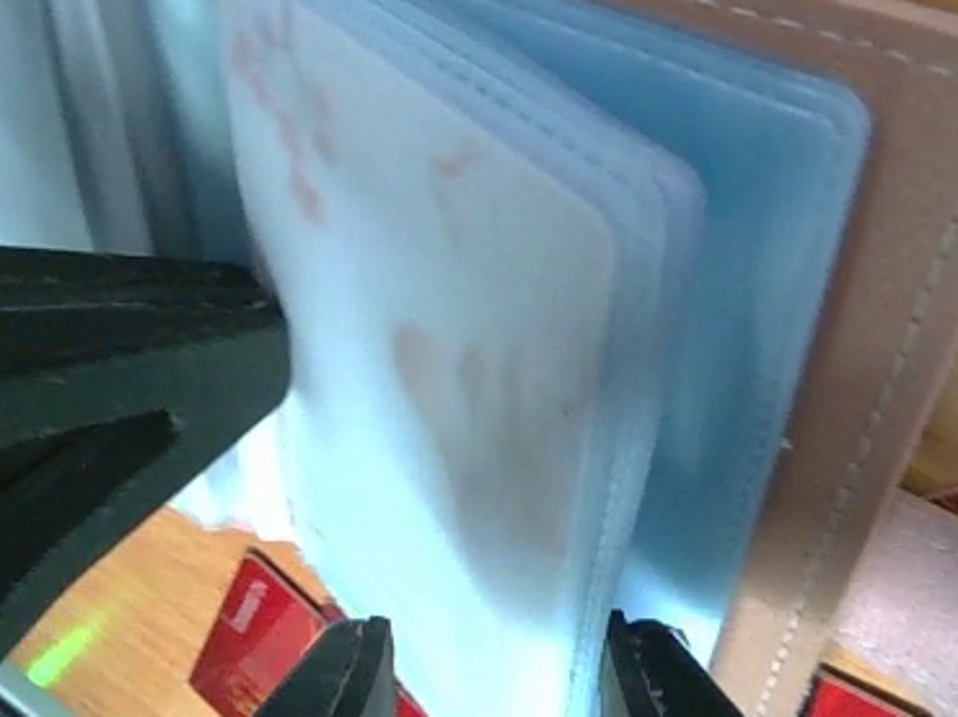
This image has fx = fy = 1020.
<question>What move in the plane at right angles to the fingers makes the tool tip face the fanned plastic sleeves @ column 446, row 342 head-on?</question>
<answer>left by 0.004 metres / up by 0.031 metres</answer>
<question>how far forward must the claw go to be level with the fanned plastic sleeves @ column 446, row 342</question>
<answer>0.007 metres</answer>
